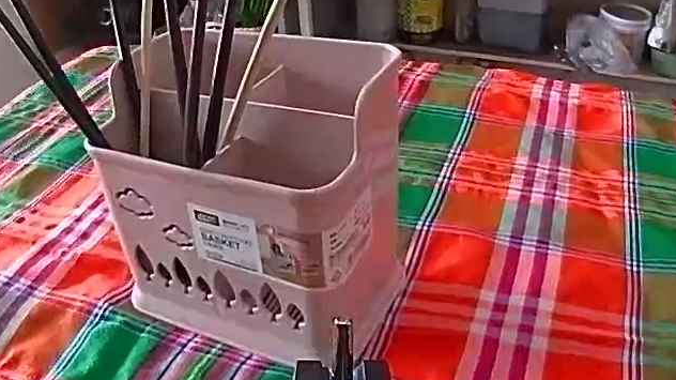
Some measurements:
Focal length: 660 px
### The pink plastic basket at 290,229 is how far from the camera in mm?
289

